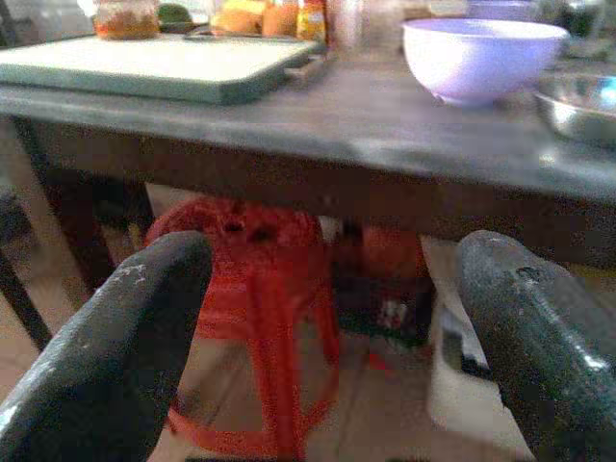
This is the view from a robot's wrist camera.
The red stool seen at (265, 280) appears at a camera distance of 0.508 m.
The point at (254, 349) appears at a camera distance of 0.553 m.
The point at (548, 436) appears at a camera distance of 0.065 m.
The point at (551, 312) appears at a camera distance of 0.065 m.
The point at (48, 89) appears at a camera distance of 0.389 m.
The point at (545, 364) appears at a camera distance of 0.065 m.
